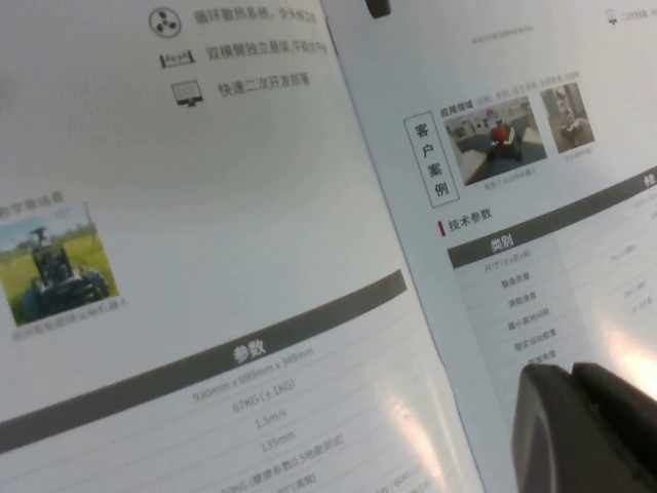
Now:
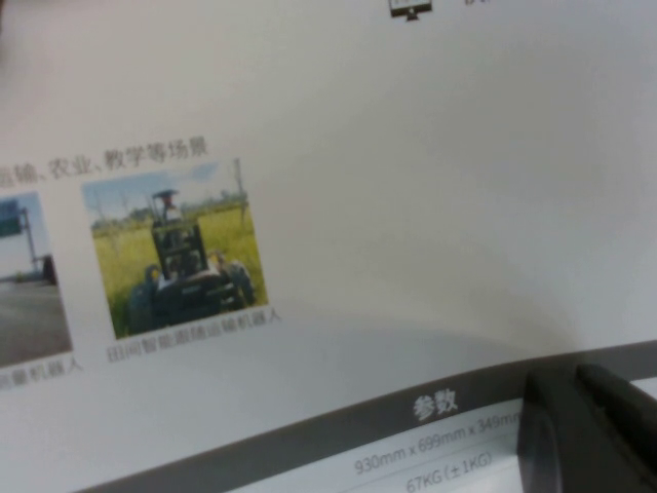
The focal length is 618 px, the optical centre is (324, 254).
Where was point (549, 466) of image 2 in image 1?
on the gripper
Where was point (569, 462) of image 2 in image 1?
on the gripper
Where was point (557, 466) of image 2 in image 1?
on the gripper
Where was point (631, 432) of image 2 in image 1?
on the gripper
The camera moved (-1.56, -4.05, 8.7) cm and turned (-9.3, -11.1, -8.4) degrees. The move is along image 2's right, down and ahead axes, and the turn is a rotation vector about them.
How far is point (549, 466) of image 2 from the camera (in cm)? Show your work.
Same point in image 1: it moves with the camera, so can't triangulate
Depth by eye ≈ 9.6 cm
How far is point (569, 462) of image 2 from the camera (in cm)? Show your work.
Same point in image 1: it moves with the camera, so can't triangulate
Depth by eye ≈ 8.2 cm
